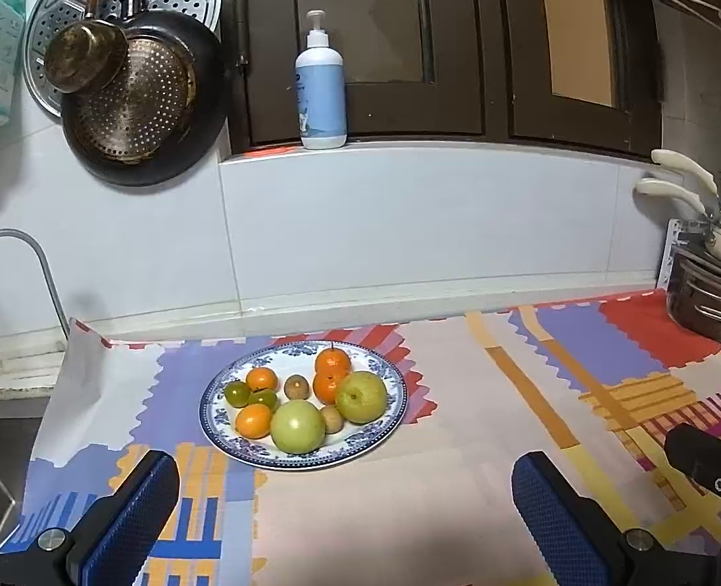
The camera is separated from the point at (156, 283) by 50.2 centimeters.
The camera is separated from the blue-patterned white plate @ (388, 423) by 36.5 centimeters.
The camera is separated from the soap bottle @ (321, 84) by 44.6 centimeters.
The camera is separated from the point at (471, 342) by 51.8 centimeters.
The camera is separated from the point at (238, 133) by 51.0 centimeters.
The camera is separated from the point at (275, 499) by 29.4 centimeters.
